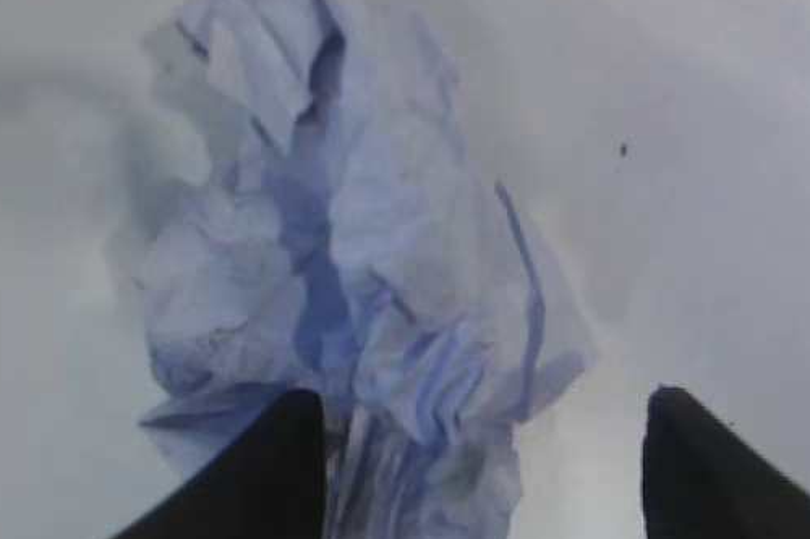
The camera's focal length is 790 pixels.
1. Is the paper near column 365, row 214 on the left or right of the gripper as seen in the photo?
left
